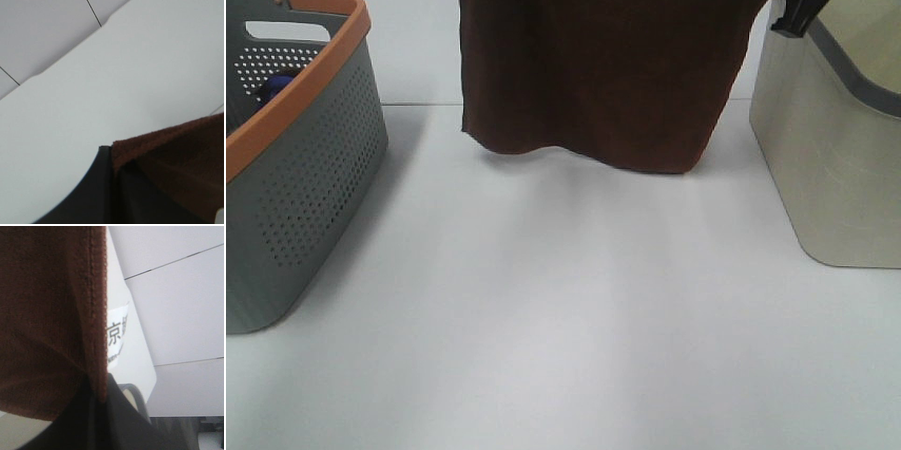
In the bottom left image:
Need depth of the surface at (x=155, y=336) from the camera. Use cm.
103.2 centimeters
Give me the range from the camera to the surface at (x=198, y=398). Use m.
1.181 meters
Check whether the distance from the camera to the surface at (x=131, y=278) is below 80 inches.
yes
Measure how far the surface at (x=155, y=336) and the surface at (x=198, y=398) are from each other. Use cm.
40.2 centimeters
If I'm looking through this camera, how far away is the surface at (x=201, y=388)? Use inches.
44.8 inches
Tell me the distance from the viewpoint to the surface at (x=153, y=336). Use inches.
40.8 inches
